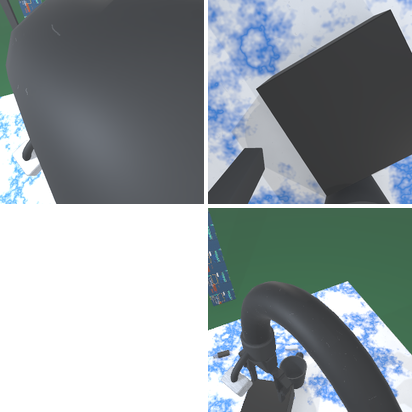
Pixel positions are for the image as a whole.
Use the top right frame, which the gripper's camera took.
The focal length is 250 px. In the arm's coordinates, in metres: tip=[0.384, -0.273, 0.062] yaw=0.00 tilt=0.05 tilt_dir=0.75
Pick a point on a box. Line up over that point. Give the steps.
Box: at (355, 104)
Spot straight below the gripper: (333, 114)
Error right in the picture ~ 0.017 m
Error up in the picture ~ 0.008 m
Picture right, in the arm's axes = (cos(yaw), sin(yaw)) = (cos(0.00), sin(0.00)) = (1.000, 0.000)
Picture up, in the arm's axes = (-sin(yaw), cos(yaw)) = (0.000, 1.000)
Move = error right * picture right + error up * picture up = 0.017 * (1.000, 0.000) + 0.008 * (0.000, 1.000) = (0.017, 0.008) m
New position = tip + move = (0.384, -0.273) + (0.017, 0.008) = (0.401, -0.265) m
Length of the move = sqrt(0.017**2 + 0.008**2) = 0.019 m
Lined up to begin with (within 0.02 m)? 0.019 < 0.02, so yes
